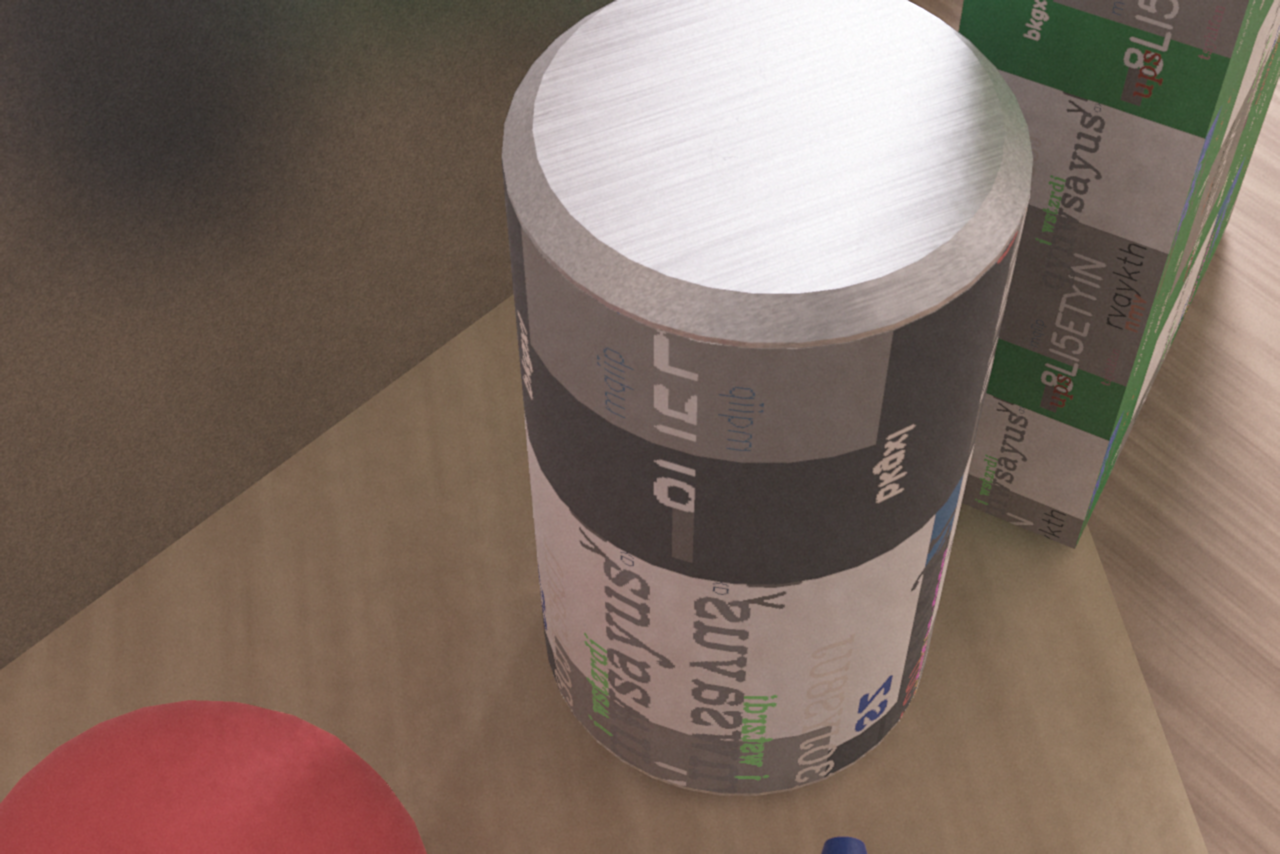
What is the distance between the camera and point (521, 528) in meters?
0.34

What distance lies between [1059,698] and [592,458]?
115mm

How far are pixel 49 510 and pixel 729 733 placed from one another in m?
0.12

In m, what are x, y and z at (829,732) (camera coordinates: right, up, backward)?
(0.030, -0.048, -0.293)

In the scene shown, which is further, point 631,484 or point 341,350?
point 341,350

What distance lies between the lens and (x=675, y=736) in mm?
292

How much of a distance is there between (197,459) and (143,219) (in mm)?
58

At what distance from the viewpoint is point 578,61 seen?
0.24 meters

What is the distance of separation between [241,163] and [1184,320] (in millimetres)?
188

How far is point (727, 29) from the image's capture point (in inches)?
9.49

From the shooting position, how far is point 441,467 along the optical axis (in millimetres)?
350

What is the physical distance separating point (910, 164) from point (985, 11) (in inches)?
1.78

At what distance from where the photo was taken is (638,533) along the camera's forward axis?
9.93 inches

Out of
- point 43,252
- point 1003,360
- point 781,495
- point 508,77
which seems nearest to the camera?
point 781,495

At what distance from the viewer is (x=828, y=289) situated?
21.4cm

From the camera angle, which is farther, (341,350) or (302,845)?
(341,350)

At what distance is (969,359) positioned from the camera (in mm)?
235

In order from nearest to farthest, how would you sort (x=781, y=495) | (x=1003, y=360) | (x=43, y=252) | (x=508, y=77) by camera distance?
1. (x=781, y=495)
2. (x=43, y=252)
3. (x=1003, y=360)
4. (x=508, y=77)

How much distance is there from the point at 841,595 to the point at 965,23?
8.2cm

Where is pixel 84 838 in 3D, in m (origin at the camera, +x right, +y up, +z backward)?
(-0.069, -0.051, -0.234)

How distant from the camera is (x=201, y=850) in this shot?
23.3 centimetres

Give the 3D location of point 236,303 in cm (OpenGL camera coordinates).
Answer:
(-6.8, 2.1, -31.5)

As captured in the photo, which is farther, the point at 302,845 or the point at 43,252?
the point at 43,252
